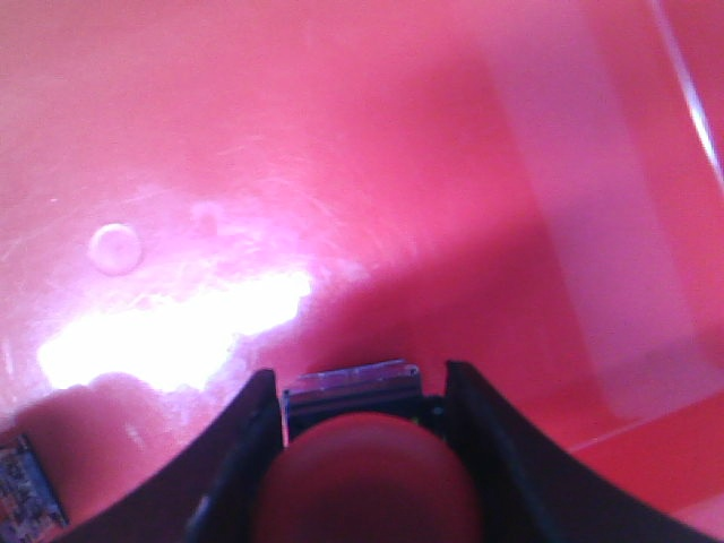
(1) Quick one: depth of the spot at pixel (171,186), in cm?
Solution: ~16.8 centimetres
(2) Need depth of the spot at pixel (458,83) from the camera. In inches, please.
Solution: ~6.4 inches
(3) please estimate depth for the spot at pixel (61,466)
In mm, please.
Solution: ~174 millimetres
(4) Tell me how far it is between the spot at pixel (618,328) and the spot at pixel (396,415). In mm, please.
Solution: ~76 millimetres
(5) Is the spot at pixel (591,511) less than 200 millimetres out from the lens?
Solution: yes
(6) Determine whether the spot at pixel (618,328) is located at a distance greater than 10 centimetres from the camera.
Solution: yes
